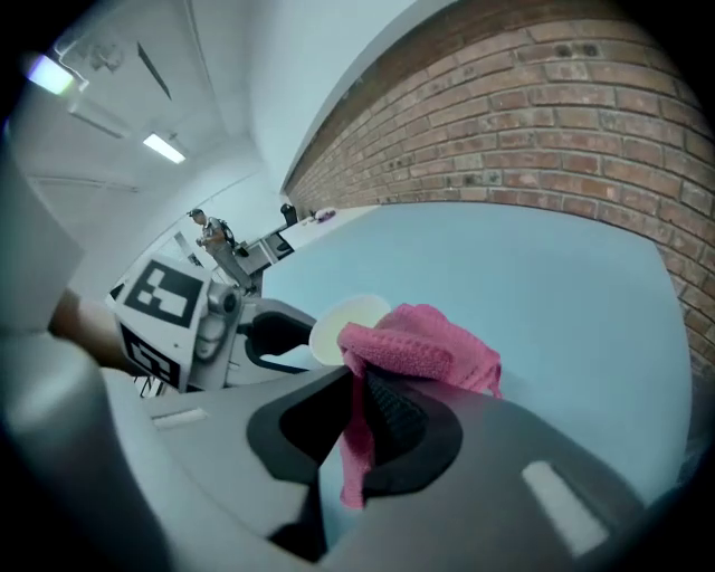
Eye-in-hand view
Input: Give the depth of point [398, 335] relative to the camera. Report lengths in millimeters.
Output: 95 millimeters
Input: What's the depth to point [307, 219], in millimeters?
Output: 1746 millimeters
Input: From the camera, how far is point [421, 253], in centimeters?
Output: 37.4 centimeters
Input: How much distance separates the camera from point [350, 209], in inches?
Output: 50.6 inches
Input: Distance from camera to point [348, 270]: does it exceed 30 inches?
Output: No
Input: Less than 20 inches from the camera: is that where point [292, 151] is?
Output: No
